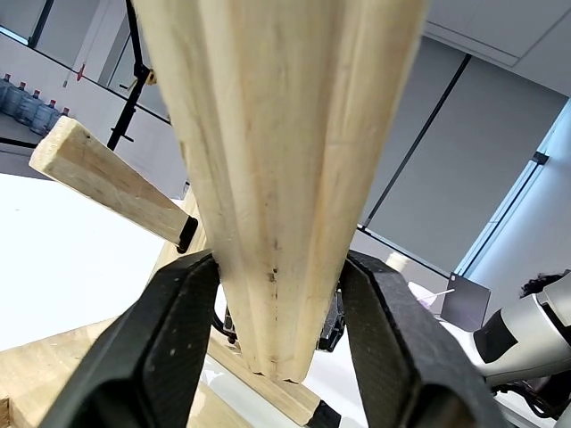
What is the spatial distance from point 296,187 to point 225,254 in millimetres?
33

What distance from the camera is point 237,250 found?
2.95 inches

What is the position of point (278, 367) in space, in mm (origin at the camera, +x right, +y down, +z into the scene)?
(-3, 65, 131)

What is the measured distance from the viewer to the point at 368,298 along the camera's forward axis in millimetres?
71

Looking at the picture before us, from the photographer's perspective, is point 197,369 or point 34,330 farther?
point 34,330

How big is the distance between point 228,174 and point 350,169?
2.6 centimetres

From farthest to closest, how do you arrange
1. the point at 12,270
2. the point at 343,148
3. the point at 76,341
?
the point at 12,270
the point at 76,341
the point at 343,148

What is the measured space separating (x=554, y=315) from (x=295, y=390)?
25.3cm

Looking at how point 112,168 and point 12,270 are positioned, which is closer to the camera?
point 112,168

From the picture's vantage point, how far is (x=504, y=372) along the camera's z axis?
10.19 inches

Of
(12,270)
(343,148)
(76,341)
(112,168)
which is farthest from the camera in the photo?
(12,270)

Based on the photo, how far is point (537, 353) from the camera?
0.793 ft

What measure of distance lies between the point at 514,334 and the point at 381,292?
28.2 cm

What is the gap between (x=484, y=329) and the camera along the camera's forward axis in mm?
288

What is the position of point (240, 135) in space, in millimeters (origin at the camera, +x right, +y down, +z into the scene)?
(-9, -19, 53)

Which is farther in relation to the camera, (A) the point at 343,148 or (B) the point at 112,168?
(B) the point at 112,168

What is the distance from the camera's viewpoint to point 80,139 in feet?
0.359

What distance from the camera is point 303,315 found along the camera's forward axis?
96 mm

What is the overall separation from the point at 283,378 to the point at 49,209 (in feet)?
1.505

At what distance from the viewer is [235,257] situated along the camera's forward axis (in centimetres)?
7.8

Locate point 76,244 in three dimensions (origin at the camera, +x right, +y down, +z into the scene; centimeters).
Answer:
(-28.2, 1.5, 36.6)

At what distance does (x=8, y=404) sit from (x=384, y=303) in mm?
213

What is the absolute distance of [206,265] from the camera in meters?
0.080
